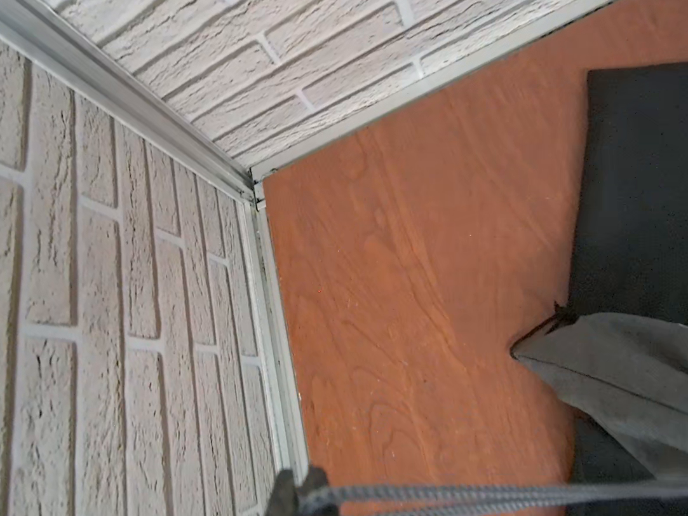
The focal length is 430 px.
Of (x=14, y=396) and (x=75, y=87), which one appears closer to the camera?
(x=14, y=396)

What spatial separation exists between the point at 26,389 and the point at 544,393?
0.415m

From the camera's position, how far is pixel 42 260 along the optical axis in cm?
29.1

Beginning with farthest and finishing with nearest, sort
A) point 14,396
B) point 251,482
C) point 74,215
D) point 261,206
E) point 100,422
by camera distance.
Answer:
1. point 261,206
2. point 251,482
3. point 74,215
4. point 100,422
5. point 14,396

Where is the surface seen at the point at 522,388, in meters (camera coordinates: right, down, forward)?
(0.163, 0.113, 0.421)

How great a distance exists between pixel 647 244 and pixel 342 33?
0.354 meters

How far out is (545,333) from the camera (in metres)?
0.420

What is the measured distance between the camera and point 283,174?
23.18 inches

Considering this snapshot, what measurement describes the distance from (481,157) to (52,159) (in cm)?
42.4

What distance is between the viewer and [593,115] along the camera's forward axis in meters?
0.455

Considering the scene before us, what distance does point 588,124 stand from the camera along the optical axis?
0.457 m

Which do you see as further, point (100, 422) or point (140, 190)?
point (140, 190)

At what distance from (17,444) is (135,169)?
0.259m

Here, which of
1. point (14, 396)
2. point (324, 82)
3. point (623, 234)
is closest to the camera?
point (14, 396)

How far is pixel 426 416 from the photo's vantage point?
44.5 centimetres

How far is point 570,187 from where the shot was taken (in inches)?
17.75

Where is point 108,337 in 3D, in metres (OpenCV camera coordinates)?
(-0.191, 0.060, 0.332)

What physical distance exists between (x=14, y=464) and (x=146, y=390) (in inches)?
4.58

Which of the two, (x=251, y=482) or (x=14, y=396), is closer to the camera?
(x=14, y=396)

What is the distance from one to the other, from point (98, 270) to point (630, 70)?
53.7 centimetres

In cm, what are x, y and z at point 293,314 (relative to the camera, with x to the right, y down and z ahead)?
(-6.5, 6.5, 53.0)

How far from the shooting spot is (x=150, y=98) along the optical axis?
17.87 inches

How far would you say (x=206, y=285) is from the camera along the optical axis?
487 mm
